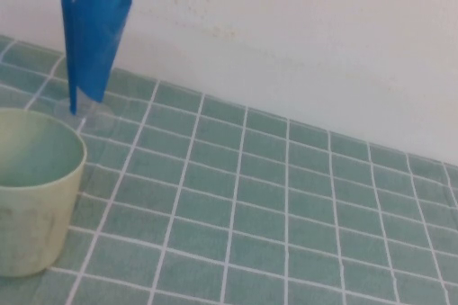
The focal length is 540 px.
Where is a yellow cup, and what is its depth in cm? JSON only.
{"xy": [42, 152], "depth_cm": 34.3}
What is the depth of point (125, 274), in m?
0.368
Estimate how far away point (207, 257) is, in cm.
40.4
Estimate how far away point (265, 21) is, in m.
0.525
